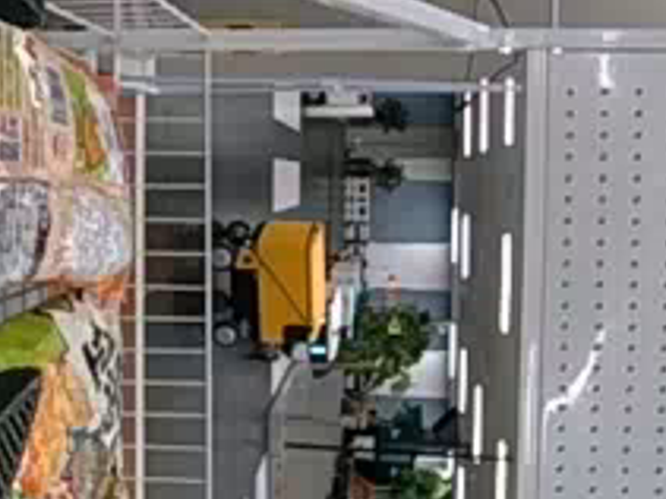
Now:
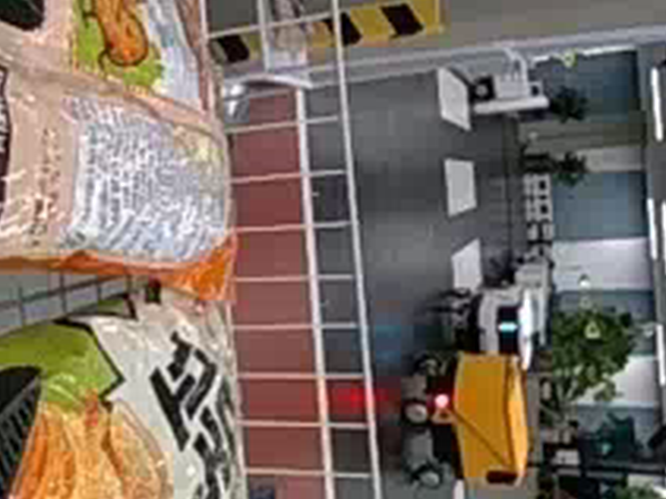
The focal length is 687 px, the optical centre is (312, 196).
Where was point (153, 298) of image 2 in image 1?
[78, 297]
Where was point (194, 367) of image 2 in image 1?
[103, 342]
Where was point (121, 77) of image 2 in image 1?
[91, 175]
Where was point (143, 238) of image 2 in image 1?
[95, 265]
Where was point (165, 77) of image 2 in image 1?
[109, 169]
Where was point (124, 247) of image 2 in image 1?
[86, 271]
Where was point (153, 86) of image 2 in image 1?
[103, 177]
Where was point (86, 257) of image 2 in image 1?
[65, 276]
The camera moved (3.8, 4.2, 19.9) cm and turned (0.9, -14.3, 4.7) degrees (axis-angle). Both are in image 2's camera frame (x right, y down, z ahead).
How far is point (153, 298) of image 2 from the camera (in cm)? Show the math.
Same point in image 1: (78, 297)
Lens distortion: small
With the camera's turn undone = (78, 297) rotated by (-0.9, 14.3, -4.7) degrees = (266, 314)
Disparity in x = 266 - 153 = 113 px
Pixels from centre = 266 - 312 = -46 px
Depth = (focal length * move right - pixels from centre * move ahead) / disparity = (687 * 3.8 - (-46) * 19.9) / 113 = (2610.6 - (-915.4)) / 113 = 3526 / 113 = 31.2 cm
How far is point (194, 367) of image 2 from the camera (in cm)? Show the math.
Same point in image 1: (103, 342)
Lens distortion: small
With the camera's turn undone = (103, 342) rotated by (-0.9, 14.3, -4.7) degrees = (292, 356)
Disparity in x = 292 - 194 = 98 px
Pixels from centre = 292 - 312 = -20 px
Depth = (focal length * move right - pixels from centre * move ahead) / disparity = (687 * 3.8 - (-20) * 19.9) / 98 = (2610.6 - (-398)) / 98 = 3008.6 / 98 = 30.7 cm
